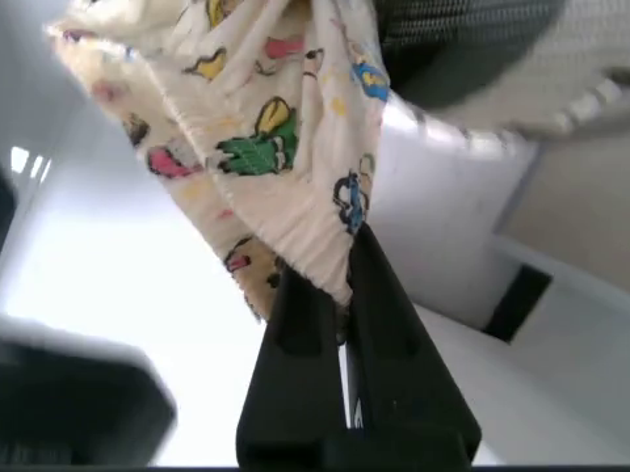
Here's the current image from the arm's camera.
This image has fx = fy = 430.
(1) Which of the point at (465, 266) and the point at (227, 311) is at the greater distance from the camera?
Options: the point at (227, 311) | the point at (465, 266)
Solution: the point at (465, 266)
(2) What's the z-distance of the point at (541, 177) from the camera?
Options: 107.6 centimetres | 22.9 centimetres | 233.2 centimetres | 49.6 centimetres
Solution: 107.6 centimetres
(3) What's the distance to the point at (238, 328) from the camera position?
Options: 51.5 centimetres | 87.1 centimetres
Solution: 87.1 centimetres
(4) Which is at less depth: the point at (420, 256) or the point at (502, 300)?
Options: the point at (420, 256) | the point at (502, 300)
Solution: the point at (420, 256)
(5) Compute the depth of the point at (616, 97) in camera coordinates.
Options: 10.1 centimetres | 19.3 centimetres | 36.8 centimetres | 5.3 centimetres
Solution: 36.8 centimetres
